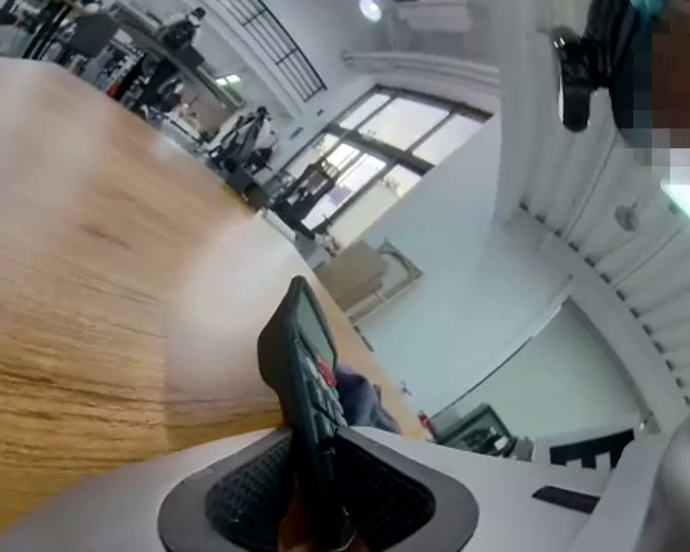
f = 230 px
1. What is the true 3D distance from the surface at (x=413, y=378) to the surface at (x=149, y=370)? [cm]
271
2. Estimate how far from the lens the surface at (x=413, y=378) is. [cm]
241
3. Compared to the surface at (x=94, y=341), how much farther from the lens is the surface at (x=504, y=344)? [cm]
214
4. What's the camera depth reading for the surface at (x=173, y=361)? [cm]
11
